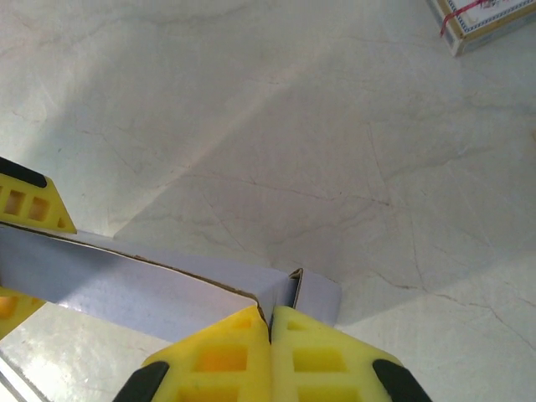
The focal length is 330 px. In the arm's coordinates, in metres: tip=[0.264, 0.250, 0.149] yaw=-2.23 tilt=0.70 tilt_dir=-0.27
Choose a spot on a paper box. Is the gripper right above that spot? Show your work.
Paper box: pixel (117, 280)
Where the gripper would land: (330, 288)
Error right in the image ≈ -0.055 m
Error up in the image ≈ 0.012 m
Image right, in the arm's axes = (cos(yaw), sin(yaw)) = (cos(-2.23), sin(-2.23)) = (-0.612, -0.790)
Image up, in the arm's axes = (-sin(yaw), cos(yaw)) = (0.790, -0.612)
Move = error right × image right + error up × image up = -0.055 × (-0.612, -0.790) + 0.012 × (0.790, -0.612) = (0.043, 0.036) m
Target = tip + move = (0.264, 0.250) + (0.043, 0.036) = (0.307, 0.286) m
Length of the move = √(0.043² + 0.036²) = 0.056 m
Lined up (within 0.02 m)? 0.056 ≥ 0.02, so no
